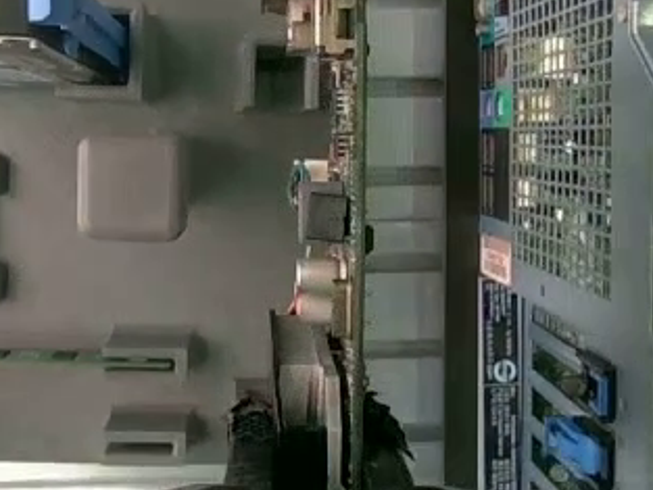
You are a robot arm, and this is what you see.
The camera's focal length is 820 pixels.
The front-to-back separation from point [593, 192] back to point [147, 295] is 11 cm.
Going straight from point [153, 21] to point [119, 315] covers 13 cm.
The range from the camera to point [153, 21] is 34 cm.
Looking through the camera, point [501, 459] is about 37 cm away.
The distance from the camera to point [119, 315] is 36 cm.
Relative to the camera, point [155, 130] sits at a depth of 35 cm.
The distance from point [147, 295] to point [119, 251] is 2 cm.
